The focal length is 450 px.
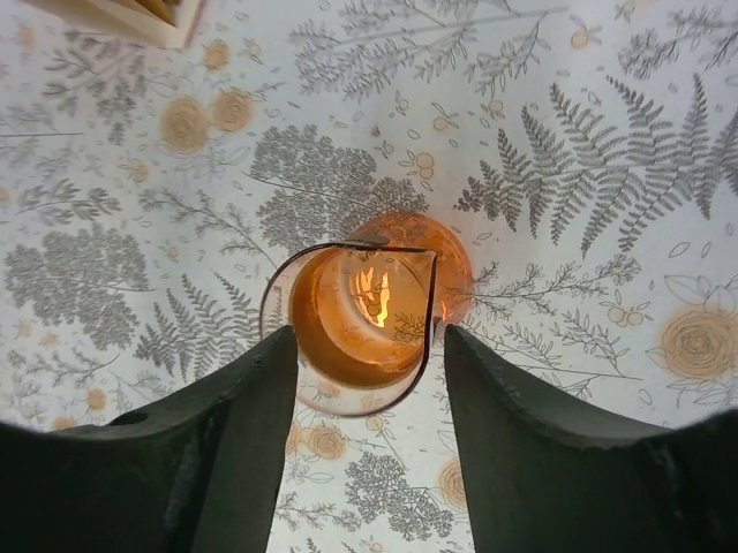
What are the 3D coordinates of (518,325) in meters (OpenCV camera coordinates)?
(0.092, 0.028, 0.286)

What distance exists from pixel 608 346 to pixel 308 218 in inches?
8.24

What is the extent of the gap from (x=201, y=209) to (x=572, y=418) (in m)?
0.315

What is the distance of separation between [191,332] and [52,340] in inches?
5.80

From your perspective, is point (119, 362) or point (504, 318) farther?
point (119, 362)

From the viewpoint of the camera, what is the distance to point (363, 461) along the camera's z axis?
331mm

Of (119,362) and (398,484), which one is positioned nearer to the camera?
(398,484)

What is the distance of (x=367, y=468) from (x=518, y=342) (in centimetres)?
14.5

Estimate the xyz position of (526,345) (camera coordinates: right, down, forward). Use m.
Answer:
(0.097, 0.041, 0.287)

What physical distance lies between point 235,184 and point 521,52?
205 millimetres

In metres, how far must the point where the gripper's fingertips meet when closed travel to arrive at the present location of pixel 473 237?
0.157

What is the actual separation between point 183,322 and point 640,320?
0.320 m

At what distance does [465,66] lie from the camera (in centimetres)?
27.0

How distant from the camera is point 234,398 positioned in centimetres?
8.7

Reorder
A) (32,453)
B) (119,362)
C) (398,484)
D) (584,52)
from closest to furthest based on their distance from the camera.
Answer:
(32,453), (584,52), (398,484), (119,362)

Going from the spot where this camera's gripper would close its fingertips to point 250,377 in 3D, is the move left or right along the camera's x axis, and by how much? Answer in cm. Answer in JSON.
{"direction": "left", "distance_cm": 2.5}

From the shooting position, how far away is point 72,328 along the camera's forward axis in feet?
1.265

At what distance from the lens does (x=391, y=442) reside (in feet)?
1.060

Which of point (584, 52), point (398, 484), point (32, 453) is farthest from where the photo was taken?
point (398, 484)

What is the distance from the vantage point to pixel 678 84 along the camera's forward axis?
24.3cm

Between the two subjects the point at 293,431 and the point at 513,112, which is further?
the point at 293,431

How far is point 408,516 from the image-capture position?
329 millimetres

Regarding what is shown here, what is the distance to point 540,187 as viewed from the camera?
0.884 ft

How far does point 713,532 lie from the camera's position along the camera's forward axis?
37 mm

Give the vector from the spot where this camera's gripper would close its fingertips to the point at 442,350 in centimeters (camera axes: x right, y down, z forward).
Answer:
(4.8, 2.7, 15.4)

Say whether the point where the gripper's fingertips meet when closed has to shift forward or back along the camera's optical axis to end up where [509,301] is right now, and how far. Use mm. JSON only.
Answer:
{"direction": "forward", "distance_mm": 136}

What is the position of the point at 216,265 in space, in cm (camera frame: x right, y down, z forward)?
(-11.8, -1.2, 33.7)
